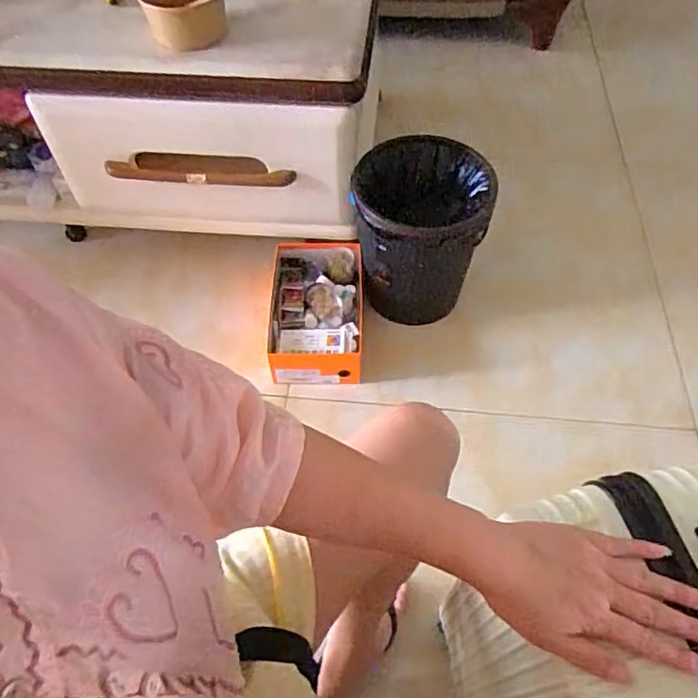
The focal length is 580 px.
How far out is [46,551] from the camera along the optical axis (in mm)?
244

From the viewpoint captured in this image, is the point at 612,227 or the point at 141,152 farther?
the point at 612,227

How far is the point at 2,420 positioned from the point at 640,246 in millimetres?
1392

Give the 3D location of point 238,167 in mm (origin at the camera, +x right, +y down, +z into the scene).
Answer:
(-201, -331, 1052)

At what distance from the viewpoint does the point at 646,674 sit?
40.8 cm

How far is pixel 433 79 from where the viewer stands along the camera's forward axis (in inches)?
63.77

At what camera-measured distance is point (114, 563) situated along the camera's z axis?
0.272 metres

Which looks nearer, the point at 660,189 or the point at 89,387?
the point at 89,387

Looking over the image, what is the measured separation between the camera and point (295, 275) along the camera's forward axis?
1.258 meters

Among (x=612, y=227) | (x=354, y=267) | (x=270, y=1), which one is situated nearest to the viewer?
(x=270, y=1)

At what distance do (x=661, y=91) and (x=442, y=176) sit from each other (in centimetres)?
107.8

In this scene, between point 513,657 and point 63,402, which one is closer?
point 63,402

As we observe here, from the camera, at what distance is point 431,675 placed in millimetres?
856

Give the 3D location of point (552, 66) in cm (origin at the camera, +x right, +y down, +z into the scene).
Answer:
(56.6, -78.8, 160.9)

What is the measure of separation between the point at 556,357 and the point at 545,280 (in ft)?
0.769

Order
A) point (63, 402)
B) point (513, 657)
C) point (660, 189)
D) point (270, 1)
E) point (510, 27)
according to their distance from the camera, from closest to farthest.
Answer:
point (63, 402) → point (513, 657) → point (270, 1) → point (660, 189) → point (510, 27)

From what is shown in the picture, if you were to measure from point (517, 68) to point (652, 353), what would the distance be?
0.927m

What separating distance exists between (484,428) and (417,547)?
683mm

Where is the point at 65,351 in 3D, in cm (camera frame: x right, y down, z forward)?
(-13.4, 0.1, 27.3)

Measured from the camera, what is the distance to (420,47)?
5.432 feet

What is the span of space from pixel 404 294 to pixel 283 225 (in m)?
0.283

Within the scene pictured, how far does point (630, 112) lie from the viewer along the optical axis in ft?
5.495

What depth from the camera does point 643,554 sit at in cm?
45.0
